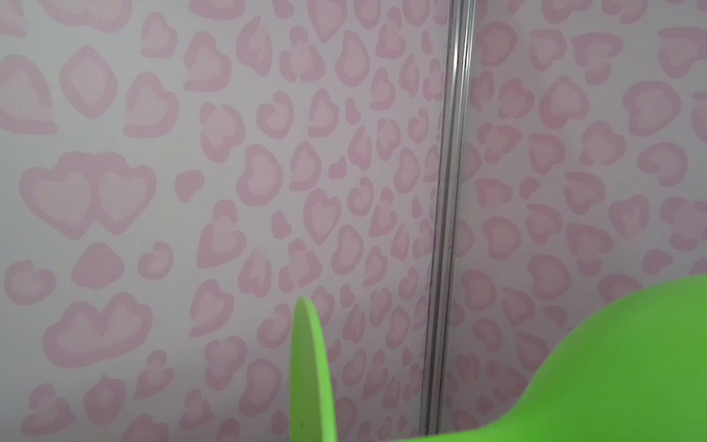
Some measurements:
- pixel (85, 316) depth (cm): 43.2
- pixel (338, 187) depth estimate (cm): 66.7
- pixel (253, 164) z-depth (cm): 55.7
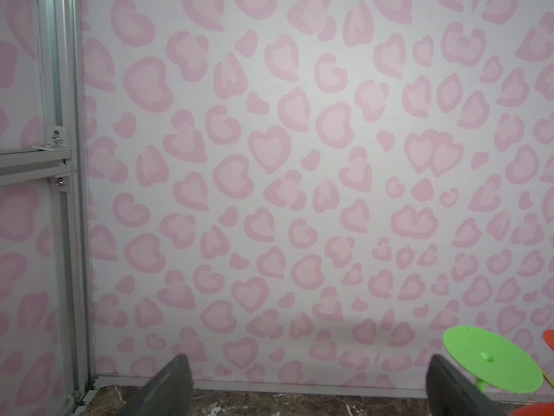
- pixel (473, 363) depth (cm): 21.0
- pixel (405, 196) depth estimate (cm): 48.8
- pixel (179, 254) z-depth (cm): 50.3
